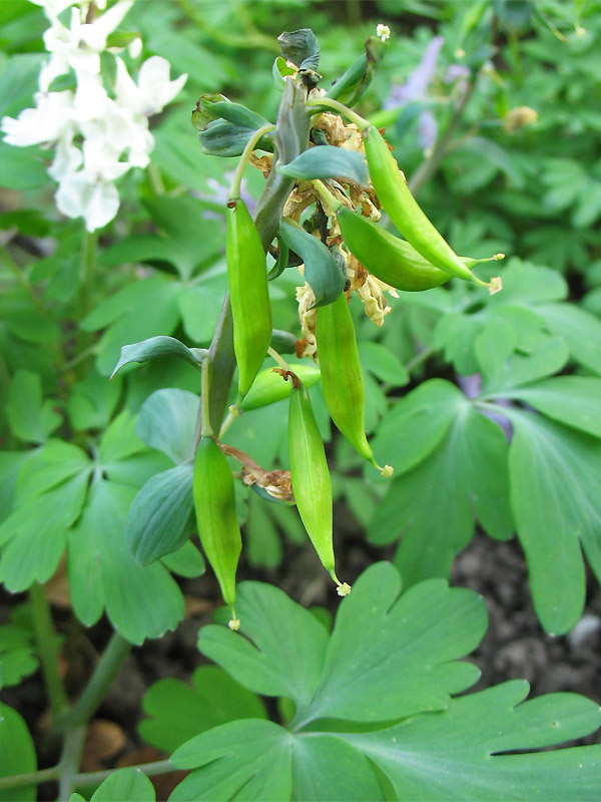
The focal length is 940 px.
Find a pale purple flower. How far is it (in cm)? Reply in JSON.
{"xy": [419, 92], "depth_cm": 20.1}
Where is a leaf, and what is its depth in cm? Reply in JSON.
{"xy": [353, 648], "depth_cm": 12.2}
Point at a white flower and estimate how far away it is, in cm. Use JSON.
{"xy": [147, 86], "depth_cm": 13.0}
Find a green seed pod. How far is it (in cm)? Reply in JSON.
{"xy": [311, 476], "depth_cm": 9.5}
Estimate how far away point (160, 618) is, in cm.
11.9
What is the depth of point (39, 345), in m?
0.158
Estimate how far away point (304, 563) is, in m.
0.186
